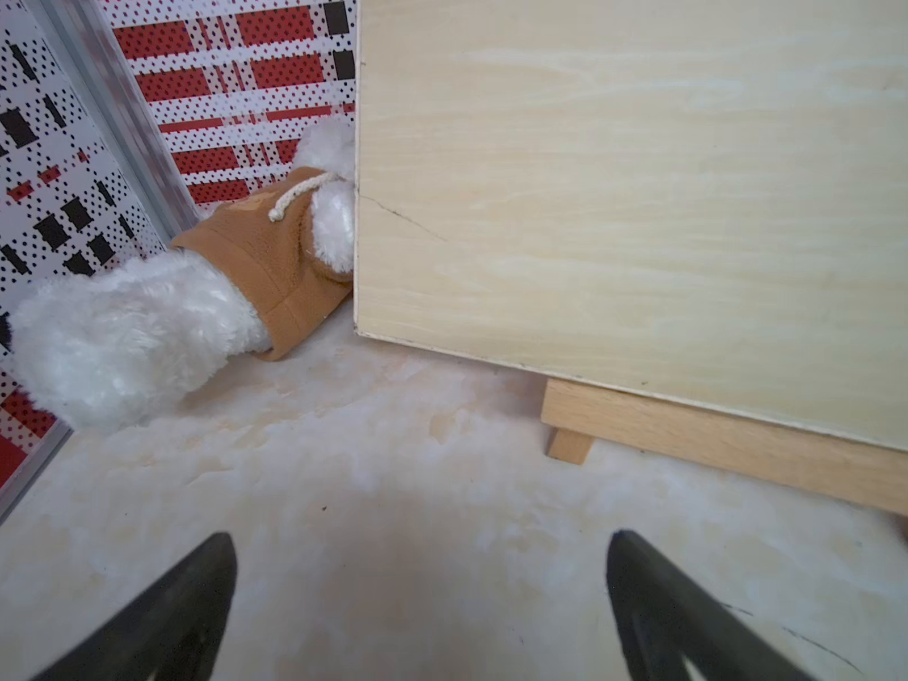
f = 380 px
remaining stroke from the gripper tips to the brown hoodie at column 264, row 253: 16 centimeters
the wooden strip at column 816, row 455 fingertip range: 16 centimeters
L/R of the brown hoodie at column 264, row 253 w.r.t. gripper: left
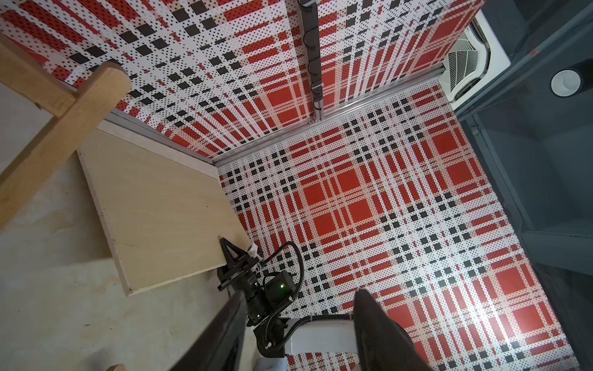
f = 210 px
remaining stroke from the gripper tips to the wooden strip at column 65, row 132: 9 centimeters
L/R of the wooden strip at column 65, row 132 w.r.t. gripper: left
